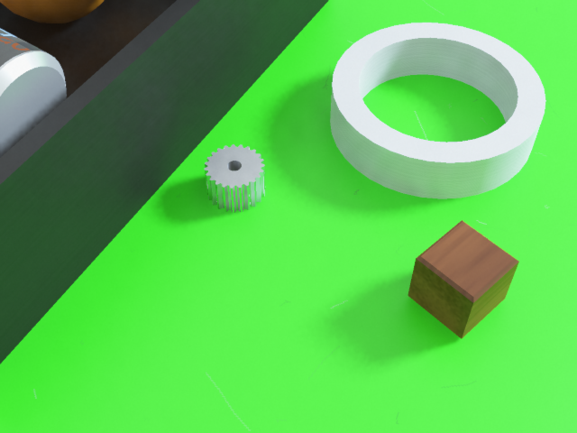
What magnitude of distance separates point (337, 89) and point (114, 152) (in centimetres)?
11.4

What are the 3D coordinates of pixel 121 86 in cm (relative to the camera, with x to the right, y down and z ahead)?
(-6.5, -5.1, 30.2)

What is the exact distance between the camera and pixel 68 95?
39.8 cm

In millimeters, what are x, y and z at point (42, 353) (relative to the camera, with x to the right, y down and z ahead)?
(-97, 54, 305)

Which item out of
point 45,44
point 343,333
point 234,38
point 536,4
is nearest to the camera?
point 343,333

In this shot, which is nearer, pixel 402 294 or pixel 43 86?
pixel 43 86

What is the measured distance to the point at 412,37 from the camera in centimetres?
39.5

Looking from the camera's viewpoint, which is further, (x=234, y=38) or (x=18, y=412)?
(x=234, y=38)

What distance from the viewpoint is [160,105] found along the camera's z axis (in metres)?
0.334

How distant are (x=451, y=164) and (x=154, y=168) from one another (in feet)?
0.435

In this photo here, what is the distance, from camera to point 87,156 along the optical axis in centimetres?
30.0

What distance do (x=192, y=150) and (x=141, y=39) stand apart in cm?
7.6

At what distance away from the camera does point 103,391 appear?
294 mm

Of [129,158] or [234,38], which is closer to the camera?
[129,158]

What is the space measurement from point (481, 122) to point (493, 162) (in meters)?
0.052

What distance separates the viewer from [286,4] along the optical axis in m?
0.407

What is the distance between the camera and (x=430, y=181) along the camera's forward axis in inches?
13.74

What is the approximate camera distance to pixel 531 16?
447mm

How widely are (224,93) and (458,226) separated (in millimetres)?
140

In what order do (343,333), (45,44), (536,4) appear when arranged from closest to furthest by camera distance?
(343,333) → (45,44) → (536,4)

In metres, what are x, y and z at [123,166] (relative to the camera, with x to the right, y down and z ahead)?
(-0.069, -0.021, 0.326)

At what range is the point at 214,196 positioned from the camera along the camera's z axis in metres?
0.350

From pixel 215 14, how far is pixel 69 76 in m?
0.105
